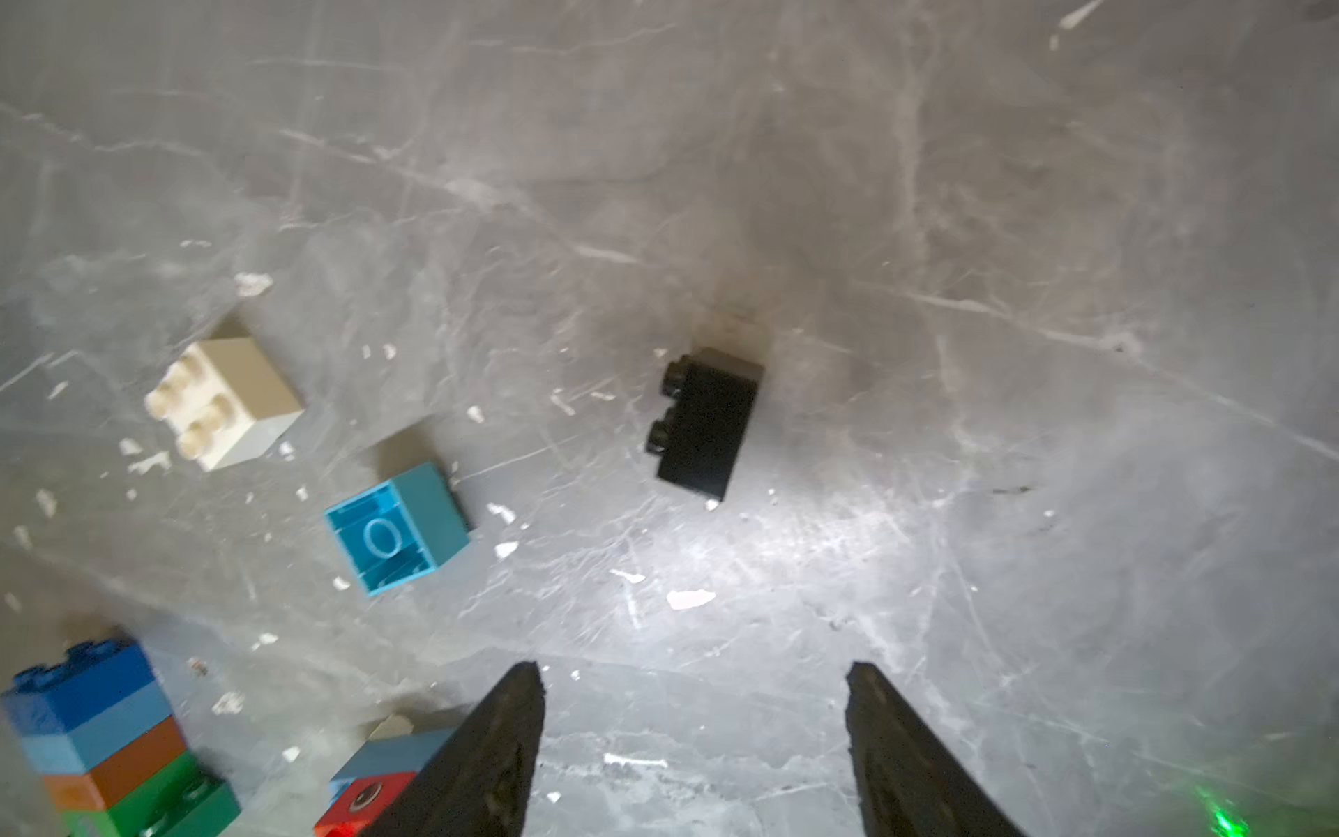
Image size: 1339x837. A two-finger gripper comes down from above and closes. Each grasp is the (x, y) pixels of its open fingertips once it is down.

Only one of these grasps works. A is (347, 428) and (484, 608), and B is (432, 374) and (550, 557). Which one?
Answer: A

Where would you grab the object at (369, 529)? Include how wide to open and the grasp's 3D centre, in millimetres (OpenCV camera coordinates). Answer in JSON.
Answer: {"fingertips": [[364, 428], [476, 600]], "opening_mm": 75, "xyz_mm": [-101, 34, 181]}

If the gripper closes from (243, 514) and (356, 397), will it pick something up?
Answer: No

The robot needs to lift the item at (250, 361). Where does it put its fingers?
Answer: [[194, 308], [304, 485]]

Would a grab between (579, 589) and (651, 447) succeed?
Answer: No

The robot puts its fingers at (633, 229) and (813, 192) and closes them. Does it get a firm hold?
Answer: No

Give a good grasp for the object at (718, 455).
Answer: [[631, 384], [780, 437]]

